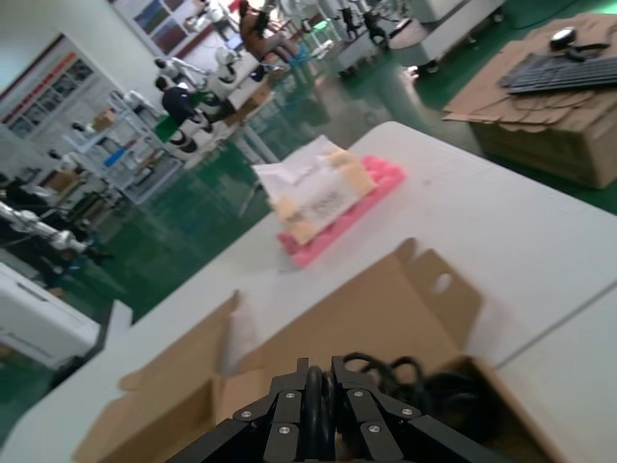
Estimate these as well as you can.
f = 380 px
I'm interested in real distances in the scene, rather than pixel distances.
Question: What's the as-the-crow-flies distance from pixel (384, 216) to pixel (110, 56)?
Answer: 6.658 m

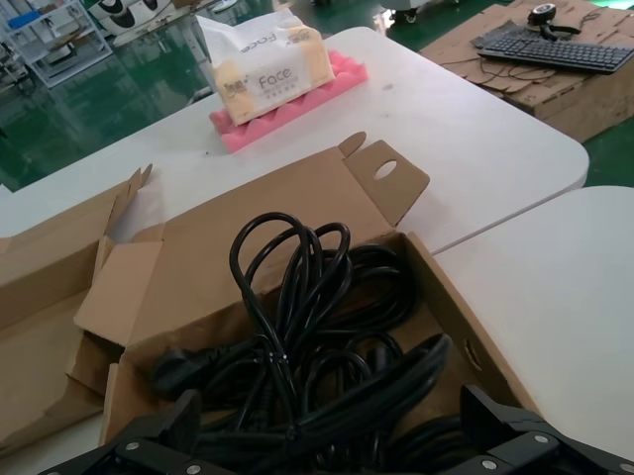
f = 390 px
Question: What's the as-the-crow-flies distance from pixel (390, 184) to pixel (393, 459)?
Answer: 0.210 m

